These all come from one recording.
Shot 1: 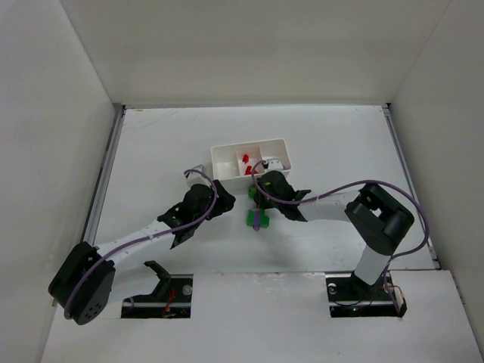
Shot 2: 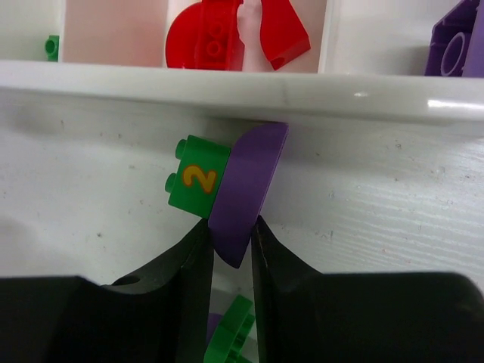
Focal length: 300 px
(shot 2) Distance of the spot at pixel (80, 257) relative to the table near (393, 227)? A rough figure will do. Approximately 0.18 m.
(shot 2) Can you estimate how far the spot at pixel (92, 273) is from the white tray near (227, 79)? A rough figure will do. Approximately 0.18 m.
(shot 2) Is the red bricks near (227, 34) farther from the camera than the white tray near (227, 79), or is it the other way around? The red bricks.
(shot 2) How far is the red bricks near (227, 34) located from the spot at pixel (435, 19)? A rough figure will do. Approximately 0.09 m.
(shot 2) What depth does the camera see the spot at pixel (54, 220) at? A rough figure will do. Approximately 0.19 m.
